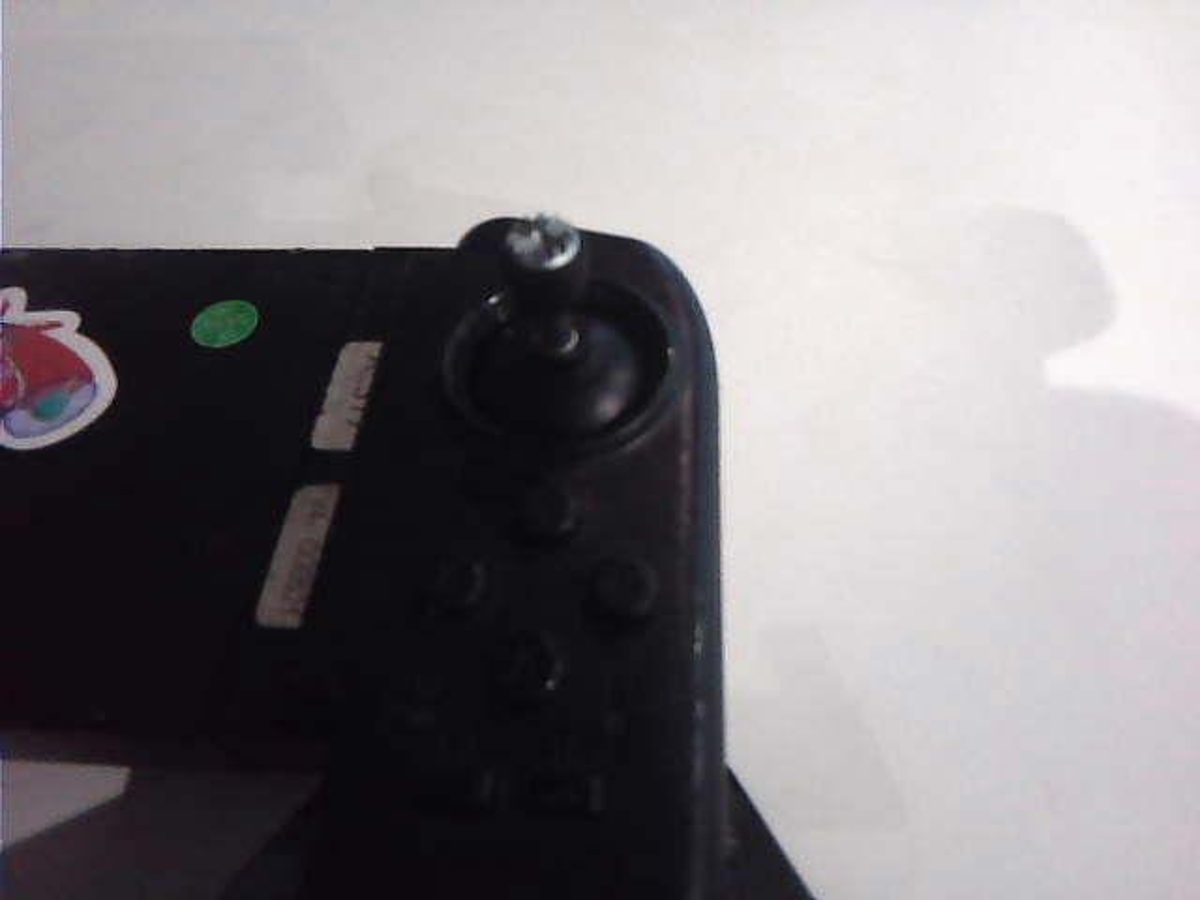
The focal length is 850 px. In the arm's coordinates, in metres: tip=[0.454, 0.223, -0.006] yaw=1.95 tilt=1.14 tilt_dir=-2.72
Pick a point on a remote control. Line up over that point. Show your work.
Remote control: at (375, 565)
Going straight down, the gripper lands at: (531, 779)
Error right in the picture ≈ -0.016 m
Error up in the picture ≈ 0.019 m
Picture right, in the arm's axes = (cos(yaw), sin(yaw)) = (cos(1.95), sin(1.95)) = (-0.370, 0.929)
Picture up, in the arm's axes = (-sin(yaw), cos(yaw)) = (-0.929, -0.370)
Move = error right × picture right + error up × picture up = -0.016 × (-0.370, 0.929) + 0.019 × (-0.929, -0.370) = (-0.012, -0.022) m
Goal = tip + move = (0.454, 0.223) + (-0.012, -0.022) = (0.442, 0.201) m
Distance to move = √((-0.012)² + (-0.022)²) = 0.025 m
Lined up before the move (within 0.02 m)? 0.025 ≥ 0.02, so no
